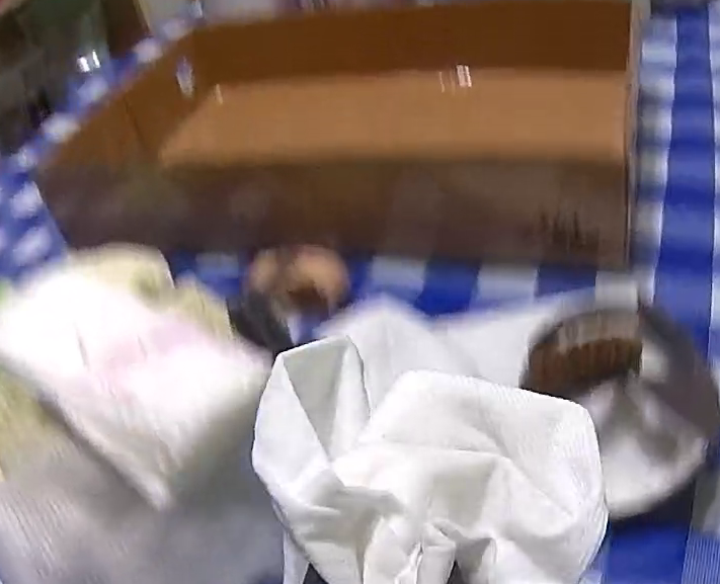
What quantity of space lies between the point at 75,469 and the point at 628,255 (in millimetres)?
257

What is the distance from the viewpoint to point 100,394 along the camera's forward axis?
0.249 metres

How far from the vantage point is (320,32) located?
0.545m

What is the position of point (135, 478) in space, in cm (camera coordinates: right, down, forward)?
(-7.3, 5.9, 23.3)

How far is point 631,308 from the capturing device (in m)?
0.307

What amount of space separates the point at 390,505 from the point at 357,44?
471 mm

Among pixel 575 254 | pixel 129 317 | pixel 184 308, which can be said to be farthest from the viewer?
pixel 575 254

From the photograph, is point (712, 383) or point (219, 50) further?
point (219, 50)

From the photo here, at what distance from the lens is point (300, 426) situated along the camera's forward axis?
0.142 meters

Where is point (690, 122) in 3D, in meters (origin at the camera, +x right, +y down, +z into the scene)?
(0.206, -0.112, 0.441)

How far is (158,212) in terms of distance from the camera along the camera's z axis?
417 mm

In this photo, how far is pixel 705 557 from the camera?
0.764 ft

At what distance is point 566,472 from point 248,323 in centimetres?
16.5

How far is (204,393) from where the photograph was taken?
0.783ft

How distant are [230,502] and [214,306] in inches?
3.84

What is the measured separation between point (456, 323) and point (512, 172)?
0.073 meters

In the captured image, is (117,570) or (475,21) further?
(475,21)

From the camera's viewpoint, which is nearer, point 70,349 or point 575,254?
point 70,349

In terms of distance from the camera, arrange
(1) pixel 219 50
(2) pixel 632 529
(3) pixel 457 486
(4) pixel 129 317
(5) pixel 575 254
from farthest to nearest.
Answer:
(1) pixel 219 50
(5) pixel 575 254
(4) pixel 129 317
(2) pixel 632 529
(3) pixel 457 486

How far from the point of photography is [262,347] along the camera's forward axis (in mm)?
273

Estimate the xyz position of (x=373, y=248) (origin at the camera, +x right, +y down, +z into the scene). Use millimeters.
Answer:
(7, -22, 388)

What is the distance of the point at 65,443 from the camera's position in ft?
0.831

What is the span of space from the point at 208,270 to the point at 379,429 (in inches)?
11.28
